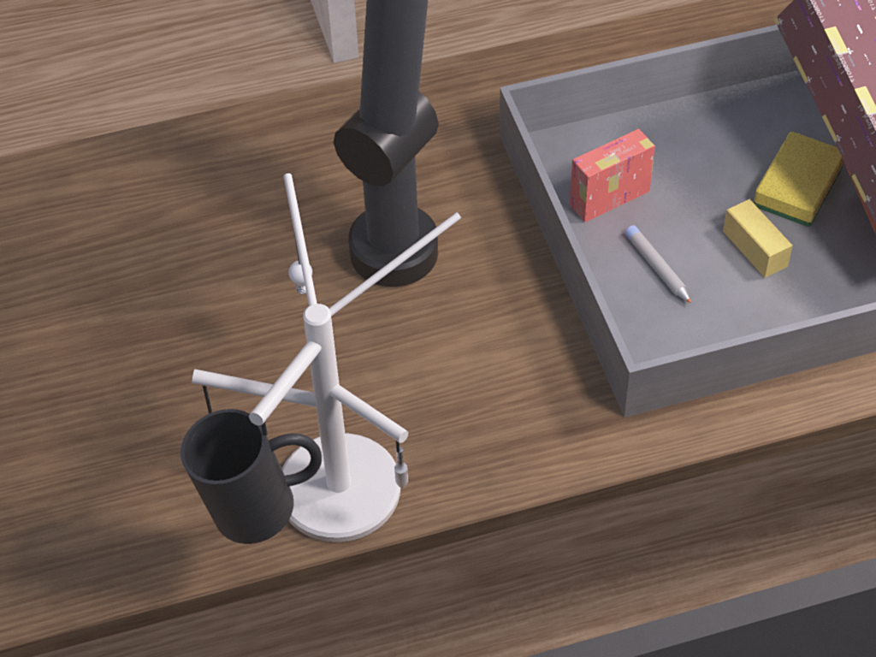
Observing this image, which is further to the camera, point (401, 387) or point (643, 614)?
point (643, 614)

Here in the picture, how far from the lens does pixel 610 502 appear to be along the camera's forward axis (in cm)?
240.9

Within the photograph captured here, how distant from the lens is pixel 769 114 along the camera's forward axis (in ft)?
6.160

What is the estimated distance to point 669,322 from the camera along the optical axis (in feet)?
5.582

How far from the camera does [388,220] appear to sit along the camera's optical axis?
1683mm

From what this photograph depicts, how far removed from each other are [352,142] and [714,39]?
0.484m

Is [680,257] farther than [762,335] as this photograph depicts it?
Yes

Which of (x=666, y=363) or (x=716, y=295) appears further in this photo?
(x=716, y=295)

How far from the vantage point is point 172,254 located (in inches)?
69.91

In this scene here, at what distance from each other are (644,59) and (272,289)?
48.2cm

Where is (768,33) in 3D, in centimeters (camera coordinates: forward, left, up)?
(185.7, -36.7, 32.7)

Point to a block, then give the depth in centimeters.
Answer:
(757, 238), 171.9 centimeters

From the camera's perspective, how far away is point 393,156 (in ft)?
5.197

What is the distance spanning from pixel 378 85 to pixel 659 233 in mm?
398

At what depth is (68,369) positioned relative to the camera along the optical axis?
168.7cm

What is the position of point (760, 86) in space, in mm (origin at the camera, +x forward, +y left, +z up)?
(1904, -368, 275)

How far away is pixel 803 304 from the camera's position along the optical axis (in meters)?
1.712

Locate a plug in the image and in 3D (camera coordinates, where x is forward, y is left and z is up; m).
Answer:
[400,470], at (1.456, 0.032, -0.123)

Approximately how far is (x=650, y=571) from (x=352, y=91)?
0.841 meters
